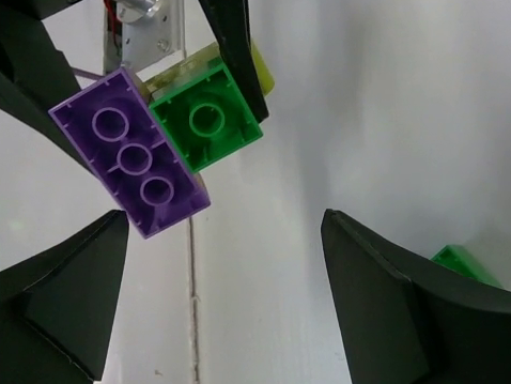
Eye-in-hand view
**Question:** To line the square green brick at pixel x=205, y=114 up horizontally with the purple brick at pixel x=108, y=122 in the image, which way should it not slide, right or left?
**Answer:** Right

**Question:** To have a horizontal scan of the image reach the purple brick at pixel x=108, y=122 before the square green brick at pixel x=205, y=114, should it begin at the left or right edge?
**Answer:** Left

